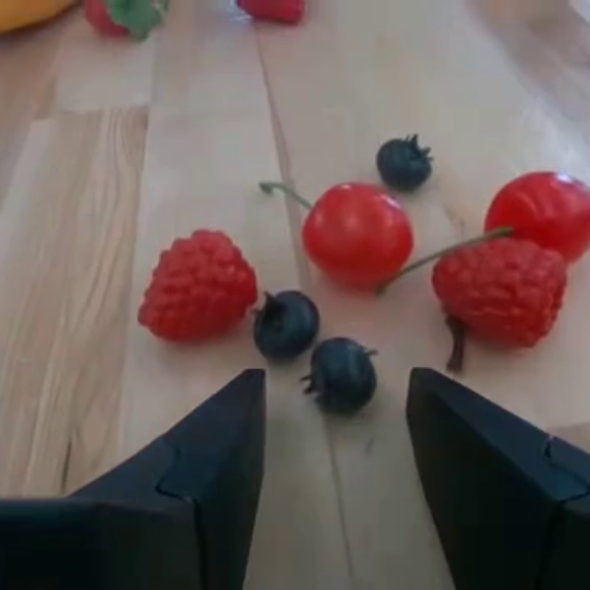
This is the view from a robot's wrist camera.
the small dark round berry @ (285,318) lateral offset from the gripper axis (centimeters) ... left: 1.3
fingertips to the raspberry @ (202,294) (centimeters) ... 3.8
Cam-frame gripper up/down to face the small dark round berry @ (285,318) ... up
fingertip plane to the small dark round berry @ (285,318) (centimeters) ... 1.2
